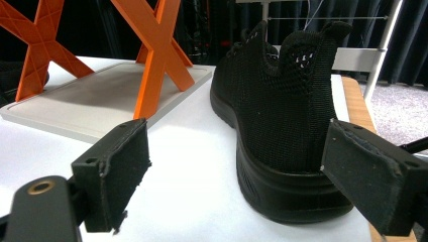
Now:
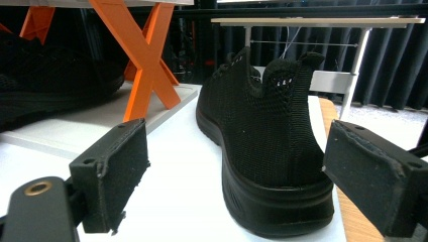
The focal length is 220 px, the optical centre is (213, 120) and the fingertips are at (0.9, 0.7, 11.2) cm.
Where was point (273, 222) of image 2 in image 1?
[289, 208]
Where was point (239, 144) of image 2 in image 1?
[255, 127]
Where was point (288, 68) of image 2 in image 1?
[308, 40]
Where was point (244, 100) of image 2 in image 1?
[260, 79]
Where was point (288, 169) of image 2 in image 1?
[306, 154]
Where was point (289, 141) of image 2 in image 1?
[308, 123]
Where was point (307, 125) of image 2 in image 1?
[329, 105]
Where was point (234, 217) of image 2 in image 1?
[249, 202]
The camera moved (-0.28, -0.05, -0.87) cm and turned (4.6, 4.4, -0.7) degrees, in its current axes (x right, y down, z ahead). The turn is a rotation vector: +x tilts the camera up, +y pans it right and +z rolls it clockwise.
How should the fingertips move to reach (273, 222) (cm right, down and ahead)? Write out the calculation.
Same point in image 1: (289, 208)
Lens distortion: small
Corrected for the turn = (289, 208) rotated by (-4.6, -4.4, 0.7) degrees = (272, 228)
Disparity in y = 228 − 222 = 6 px, too small to triangulate
Depth ≈ 14.9 cm
Right of the camera = (x − centre x) × depth / focal length = (273 − 213) × 14.9 / 220 = 4.1 cm
Down from the camera = (y − centre y) × depth / focal length = (222 − 120) × 14.9 / 220 = 6.9 cm
From the fingertips = (right, down, depth) − fingertips = (4.1, 6.9, 14.9) − (0.9, 0.7, 11.2) = (3.2, 6.2, 3.7) cm
Between the fingers? no
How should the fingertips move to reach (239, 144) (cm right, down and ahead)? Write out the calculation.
Same point in image 1: (255, 127)
Lens distortion: small
Corrected for the turn = (255, 127) rotated by (-4.6, -4.4, 0.7) degrees = (238, 145)
Disparity in x = 238 − 239 = -1 px, too small to triangulate
Depth ≈ 17.7 cm
Right of the camera = (x − centre x) × depth / focal length = (239 − 213) × 17.7 / 220 = 2.1 cm
Down from the camera = (y − centre y) × depth / focal length = (144 − 120) × 17.7 / 220 = 1.9 cm
From the fingertips = (right, down, depth) − fingertips = (2.1, 1.9, 17.7) − (0.9, 0.7, 11.2) = (1.2, 1.2, 6.5) cm
Between the fingers? no
